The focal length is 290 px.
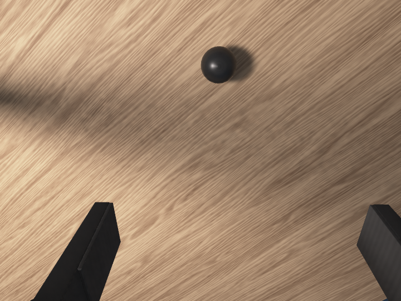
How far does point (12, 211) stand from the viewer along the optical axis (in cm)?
46.5

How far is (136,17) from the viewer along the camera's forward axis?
354 millimetres

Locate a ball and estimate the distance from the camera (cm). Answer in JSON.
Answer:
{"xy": [218, 65], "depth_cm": 32.6}

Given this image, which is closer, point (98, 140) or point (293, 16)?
point (293, 16)

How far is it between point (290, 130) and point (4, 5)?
394 mm

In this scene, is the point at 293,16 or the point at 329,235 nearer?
the point at 293,16

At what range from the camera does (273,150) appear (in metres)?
0.402

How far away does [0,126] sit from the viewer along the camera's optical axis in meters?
0.415

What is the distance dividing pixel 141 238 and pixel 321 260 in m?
0.290

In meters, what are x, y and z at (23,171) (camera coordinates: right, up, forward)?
(-0.267, -0.032, 0.438)

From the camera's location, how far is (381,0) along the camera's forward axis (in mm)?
331

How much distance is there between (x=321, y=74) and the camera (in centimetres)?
36.3

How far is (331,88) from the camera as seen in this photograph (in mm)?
368

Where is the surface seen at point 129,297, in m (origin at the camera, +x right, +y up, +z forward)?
(-0.126, -0.260, 0.514)

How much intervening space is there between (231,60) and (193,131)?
113mm

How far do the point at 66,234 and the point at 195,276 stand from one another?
22.4 cm

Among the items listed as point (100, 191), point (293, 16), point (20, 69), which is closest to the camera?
point (293, 16)

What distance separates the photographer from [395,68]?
355mm
